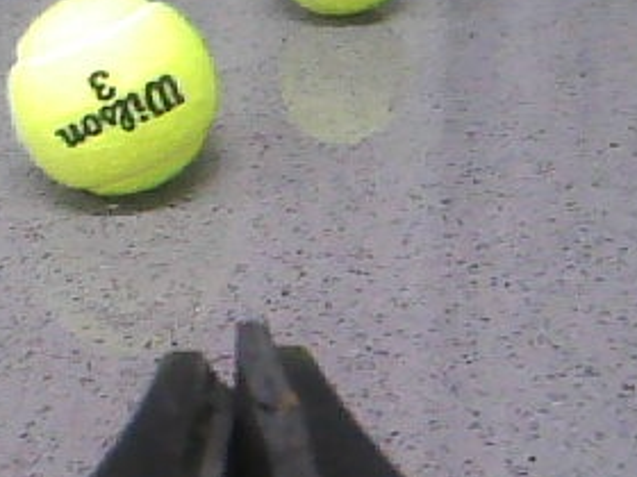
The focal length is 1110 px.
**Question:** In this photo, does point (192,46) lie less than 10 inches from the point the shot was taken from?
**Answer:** no

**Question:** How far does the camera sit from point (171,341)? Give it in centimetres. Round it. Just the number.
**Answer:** 30

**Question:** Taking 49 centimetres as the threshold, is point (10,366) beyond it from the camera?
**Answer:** no

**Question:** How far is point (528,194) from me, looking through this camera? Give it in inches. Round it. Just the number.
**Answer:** 14

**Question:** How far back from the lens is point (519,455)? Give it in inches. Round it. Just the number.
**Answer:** 10

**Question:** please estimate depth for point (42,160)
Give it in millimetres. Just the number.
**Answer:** 350

